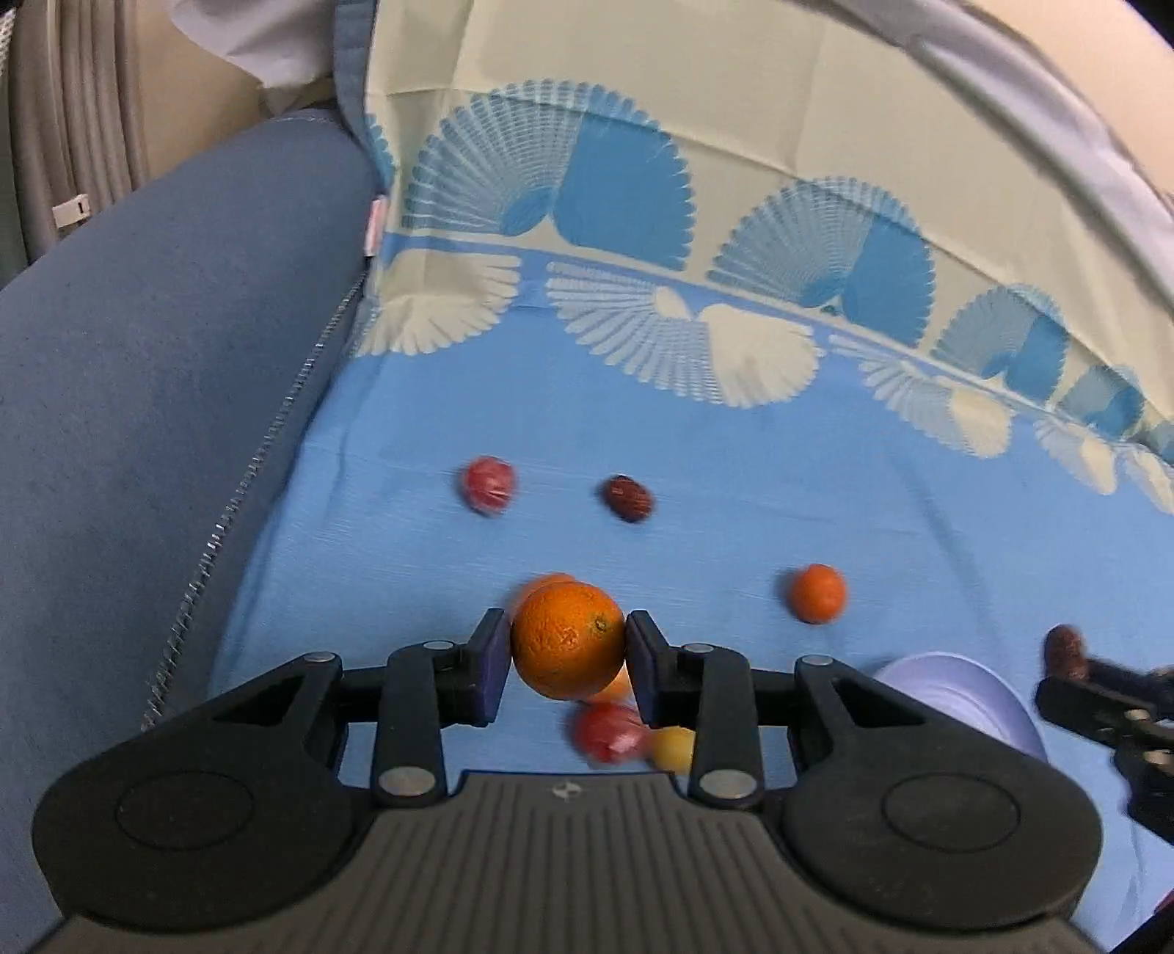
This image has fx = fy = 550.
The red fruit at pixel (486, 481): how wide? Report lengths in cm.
3.1 cm

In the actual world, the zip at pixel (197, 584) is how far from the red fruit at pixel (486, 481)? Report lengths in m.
0.174 m

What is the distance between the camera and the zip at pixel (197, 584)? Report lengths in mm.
220 mm

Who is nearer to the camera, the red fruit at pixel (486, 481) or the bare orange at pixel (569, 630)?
the bare orange

